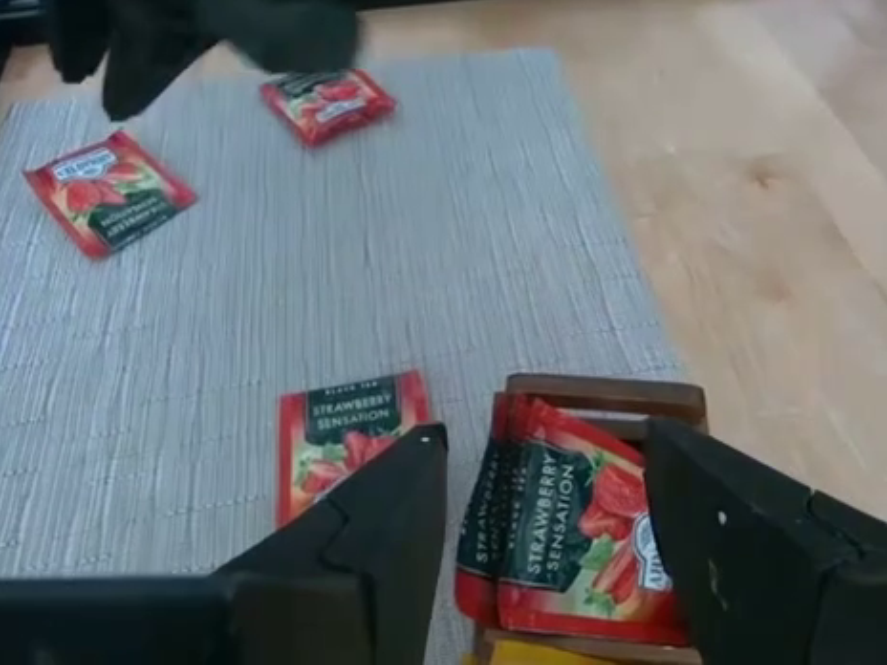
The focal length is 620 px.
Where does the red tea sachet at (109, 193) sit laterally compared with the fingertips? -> left 8.7 in
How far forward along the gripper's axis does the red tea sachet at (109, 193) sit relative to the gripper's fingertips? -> 9.9 in
